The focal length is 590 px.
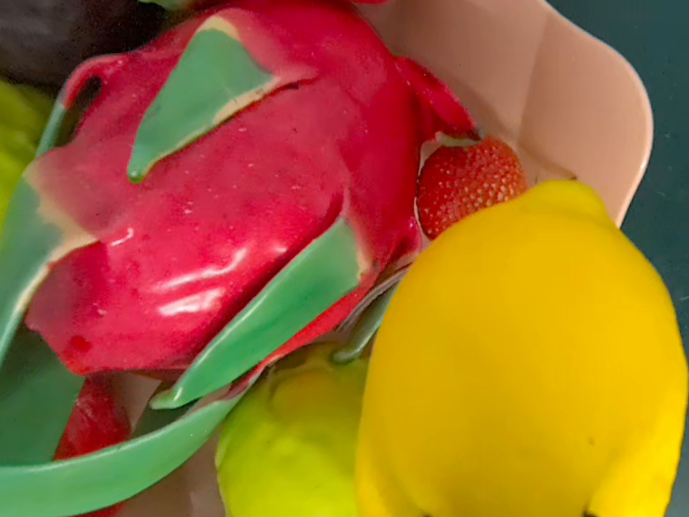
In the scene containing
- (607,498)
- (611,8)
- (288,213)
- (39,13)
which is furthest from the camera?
(611,8)

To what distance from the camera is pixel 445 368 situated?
9.7cm

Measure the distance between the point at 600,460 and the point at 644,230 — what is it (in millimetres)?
166

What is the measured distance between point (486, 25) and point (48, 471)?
6.64 inches

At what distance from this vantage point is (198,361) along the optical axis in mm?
162

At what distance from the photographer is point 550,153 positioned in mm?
191

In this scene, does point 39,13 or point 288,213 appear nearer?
point 288,213

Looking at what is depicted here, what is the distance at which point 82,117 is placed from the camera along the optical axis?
174 millimetres

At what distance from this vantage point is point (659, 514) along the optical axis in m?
0.098

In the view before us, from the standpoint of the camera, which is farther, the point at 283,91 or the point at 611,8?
the point at 611,8

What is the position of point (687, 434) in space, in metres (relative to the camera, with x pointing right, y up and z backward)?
(0.144, -0.071, -0.226)

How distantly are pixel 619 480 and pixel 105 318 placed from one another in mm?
125

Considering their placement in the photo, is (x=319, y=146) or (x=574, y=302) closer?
(x=574, y=302)

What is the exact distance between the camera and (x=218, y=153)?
156 mm

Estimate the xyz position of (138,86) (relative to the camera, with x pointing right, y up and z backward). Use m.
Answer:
(-0.048, 0.040, -0.165)

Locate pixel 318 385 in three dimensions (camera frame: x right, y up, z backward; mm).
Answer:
(-5, -34, -184)

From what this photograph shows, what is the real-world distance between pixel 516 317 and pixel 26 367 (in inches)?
5.34

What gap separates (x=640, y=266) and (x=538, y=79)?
0.108 meters

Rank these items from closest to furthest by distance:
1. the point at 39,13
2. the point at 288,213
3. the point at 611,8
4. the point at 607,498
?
the point at 607,498
the point at 288,213
the point at 39,13
the point at 611,8

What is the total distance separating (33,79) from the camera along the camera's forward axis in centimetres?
19.5

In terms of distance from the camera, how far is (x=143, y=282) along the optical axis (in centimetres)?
15.8

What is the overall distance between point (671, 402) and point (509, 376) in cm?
3.1

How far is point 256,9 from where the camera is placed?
0.553ft
